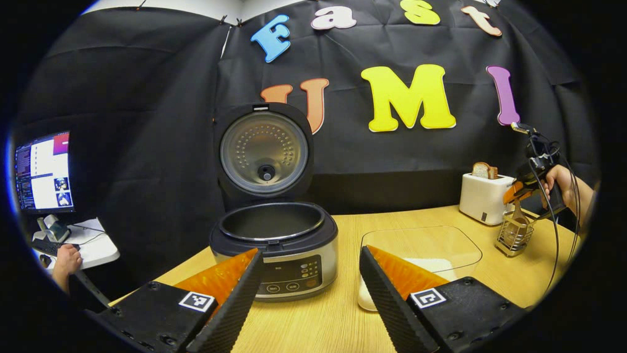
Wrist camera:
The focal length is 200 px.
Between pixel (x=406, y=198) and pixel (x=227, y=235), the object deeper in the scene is pixel (x=406, y=198).
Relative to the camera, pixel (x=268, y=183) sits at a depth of 0.432 m.
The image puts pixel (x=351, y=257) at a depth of 0.406 m.
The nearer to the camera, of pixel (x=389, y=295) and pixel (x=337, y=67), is pixel (x=389, y=295).
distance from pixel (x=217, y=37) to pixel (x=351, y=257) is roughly 1.355 m
